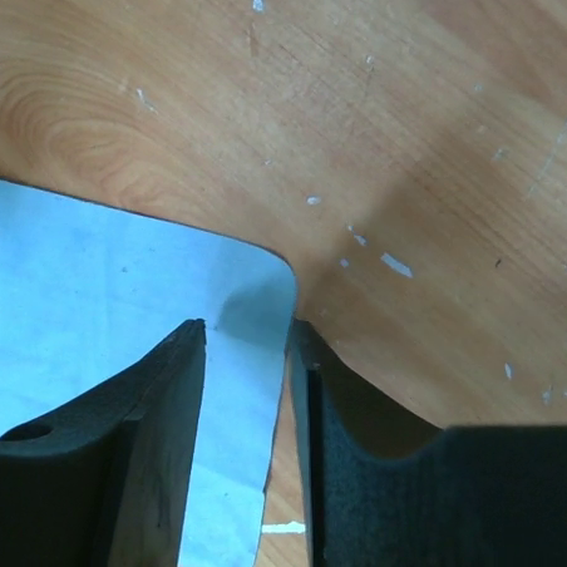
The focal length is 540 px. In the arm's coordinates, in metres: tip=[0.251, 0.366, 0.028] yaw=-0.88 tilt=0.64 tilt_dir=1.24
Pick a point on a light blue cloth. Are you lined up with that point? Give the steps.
Light blue cloth: pixel (79, 277)
Spot straight below the gripper: (257, 322)
Error right in the picture ≈ -0.062 m
Error up in the picture ≈ 0.005 m
Picture right, in the arm's axes = (cos(yaw), sin(yaw)) = (cos(-0.88), sin(-0.88)) = (0.637, -0.771)
Picture up, in the arm's axes = (-sin(yaw), cos(yaw)) = (0.771, 0.637)
Move = error right × picture right + error up × picture up = -0.062 × (0.637, -0.771) + 0.005 × (0.771, 0.637) = (-0.036, 0.051) m
New position = tip + move = (0.251, 0.366) + (-0.036, 0.051) = (0.215, 0.417) m
Distance to move = √((-0.036)² + 0.051²) = 0.062 m
Lined up (within 0.02 m)? 0.062 ≥ 0.02, so no
